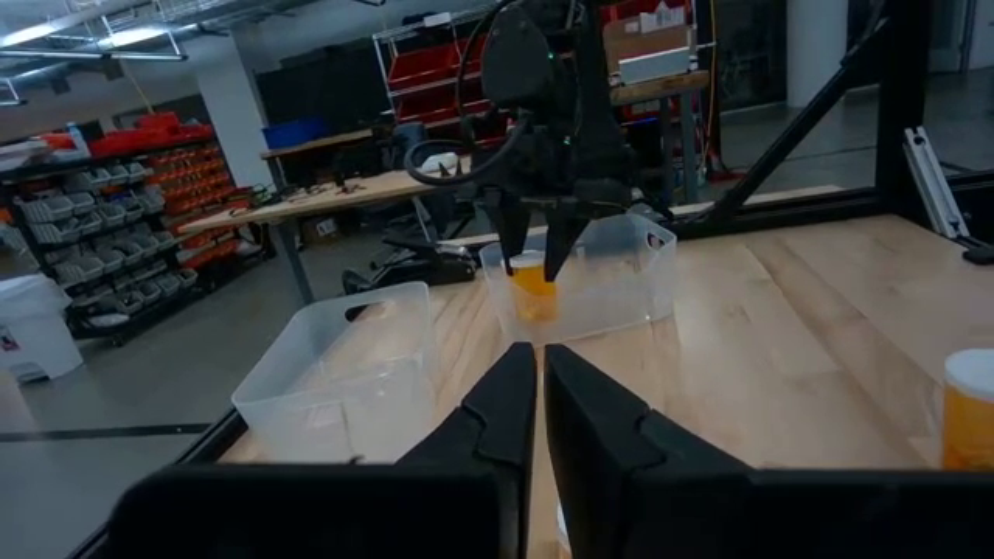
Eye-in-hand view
Question: How much approach distance remains between the fingertips and the white cap near column 971, row 362, in cm?
Answer: 15.4cm

Question: Is the white cap near column 971, row 362 left or right of the gripper, and by how much, in cm?
Answer: right 25.6cm

